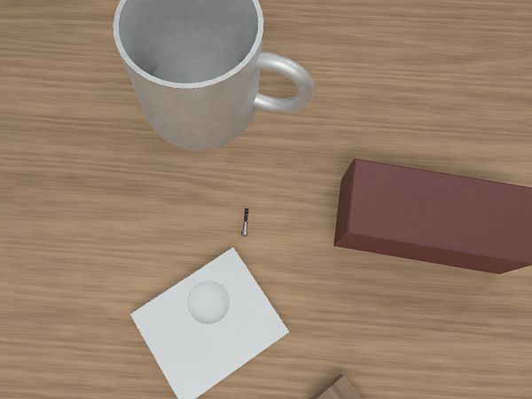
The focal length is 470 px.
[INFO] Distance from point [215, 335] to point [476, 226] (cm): 16.6
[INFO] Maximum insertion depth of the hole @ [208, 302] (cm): 0.4
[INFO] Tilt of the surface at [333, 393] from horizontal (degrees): 1
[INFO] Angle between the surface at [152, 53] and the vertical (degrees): 0
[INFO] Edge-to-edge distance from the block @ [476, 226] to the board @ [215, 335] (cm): 5.6
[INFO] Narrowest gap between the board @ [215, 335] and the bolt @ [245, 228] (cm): 1.0
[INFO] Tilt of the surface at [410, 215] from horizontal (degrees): 0
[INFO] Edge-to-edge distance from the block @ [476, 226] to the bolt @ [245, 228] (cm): 5.7
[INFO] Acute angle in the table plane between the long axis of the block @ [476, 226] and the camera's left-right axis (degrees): 9
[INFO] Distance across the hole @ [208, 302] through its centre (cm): 2.6
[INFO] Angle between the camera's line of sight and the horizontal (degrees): 72
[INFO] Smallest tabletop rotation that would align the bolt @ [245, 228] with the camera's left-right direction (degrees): 85
